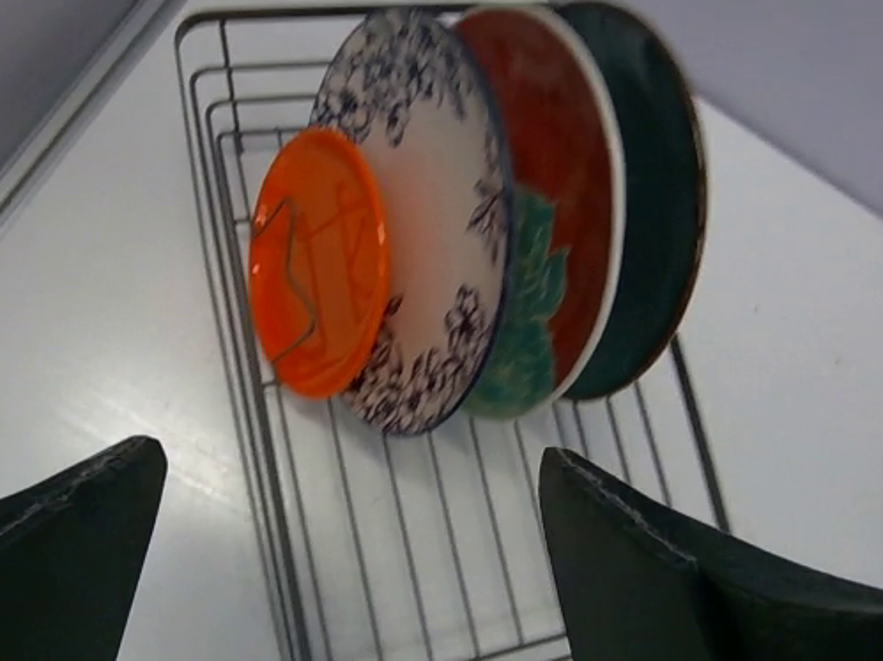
> Where the teal flower at pixel x=519, y=379 is the reference, is the dark teal plate at pixel x=664, y=154 right or left of it in the photo?
Options: left | right
right
> To bring the small orange plate at pixel x=317, y=246 into line with the stationary gripper, toward which side of the picture should it be moved?
Options: left | right
right
> In image coordinates, must the teal flower at pixel x=519, y=379 move up or down to reach the large blue-floral plate at pixel x=404, y=91?
Options: down | up
up
> In image coordinates, must the teal flower at pixel x=519, y=379 move up or down to reach the dark teal plate at pixel x=664, y=154?
Options: up | down
up
> Hey, the place where the small orange plate at pixel x=317, y=246 is: how would the large blue-floral plate at pixel x=404, y=91 have to move to get there, in the camera's left/right, up/down and forward/back?
Options: 45mm left, 66mm up and 47mm forward | 45mm right, 66mm up and 47mm forward | 45mm left, 66mm down and 47mm forward | 45mm right, 66mm down and 47mm forward
45mm left, 66mm down and 47mm forward
> Would the fingertips overshoot the level of the teal flower at pixel x=519, y=379 were the gripper moved 67mm forward along its axis?
Options: Yes | No
No
